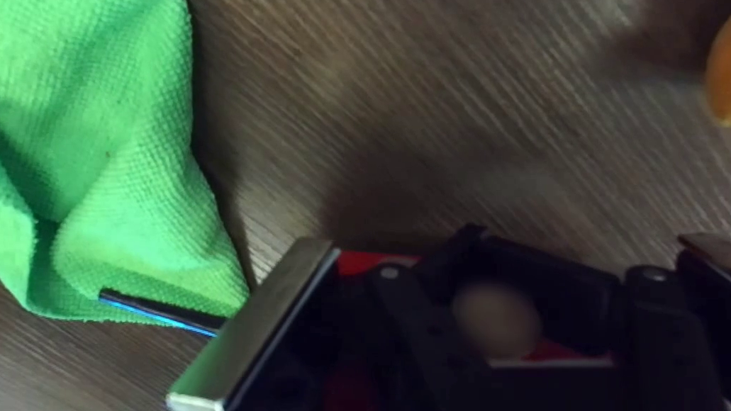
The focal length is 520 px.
Has the spot at pixel [56, 137] got more than 9 cm of space between it and the camera? Return a boolean.
True
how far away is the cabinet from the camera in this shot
I can't tell, because I don't see any cabinet.
Where in the image do you see a slim black strip, and how far from the camera (in cm)?
[163, 312], 20.3 cm
Which object, the spot at pixel [338, 74] or the spot at pixel [627, 400], has more distance to the camera?
The spot at pixel [338, 74]
